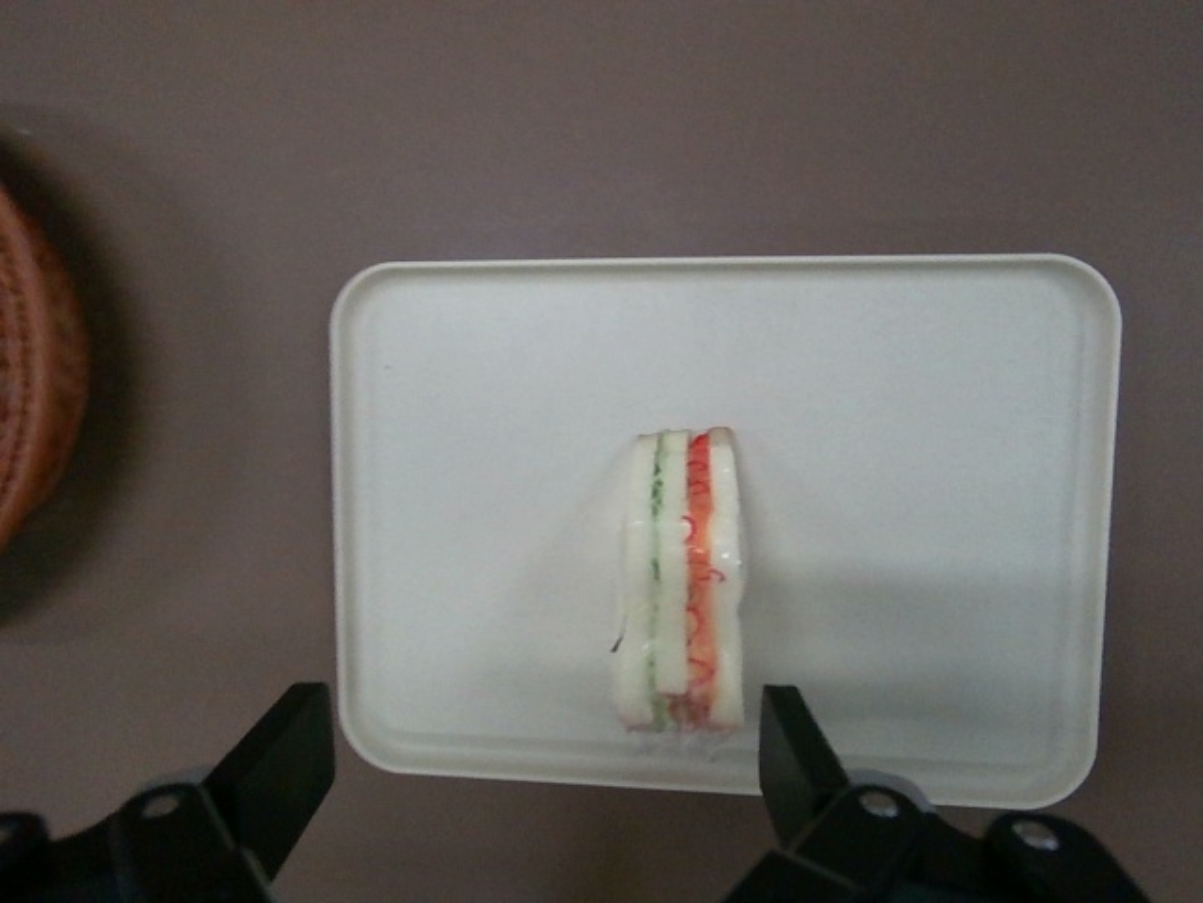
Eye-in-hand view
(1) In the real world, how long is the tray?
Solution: roughly 387 millimetres
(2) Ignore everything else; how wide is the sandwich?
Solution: roughly 51 millimetres
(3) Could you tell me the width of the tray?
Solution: roughly 271 millimetres
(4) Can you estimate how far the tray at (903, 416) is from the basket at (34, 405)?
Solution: roughly 414 millimetres
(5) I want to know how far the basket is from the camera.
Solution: roughly 341 millimetres
